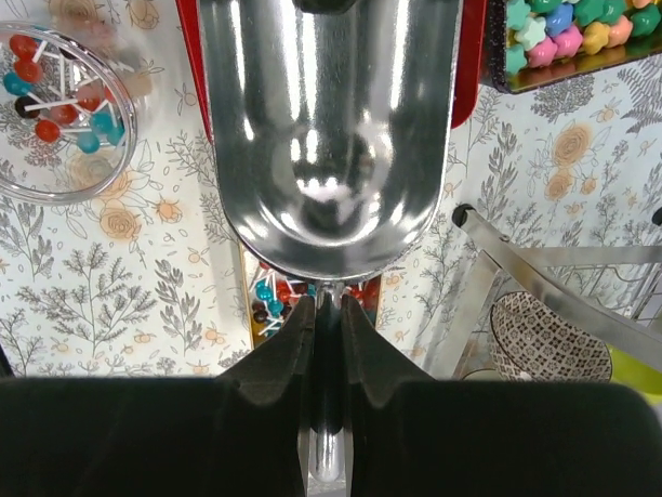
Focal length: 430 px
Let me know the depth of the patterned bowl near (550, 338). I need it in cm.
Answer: Estimated at 44.3 cm.
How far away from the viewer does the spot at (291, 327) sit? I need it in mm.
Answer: Around 111 mm.
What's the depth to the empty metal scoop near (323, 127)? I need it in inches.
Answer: About 4.1 in from the camera.
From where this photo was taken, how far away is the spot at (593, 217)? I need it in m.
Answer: Depth: 0.455 m.
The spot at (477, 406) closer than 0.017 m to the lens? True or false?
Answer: false
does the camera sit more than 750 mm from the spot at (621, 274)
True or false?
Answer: false
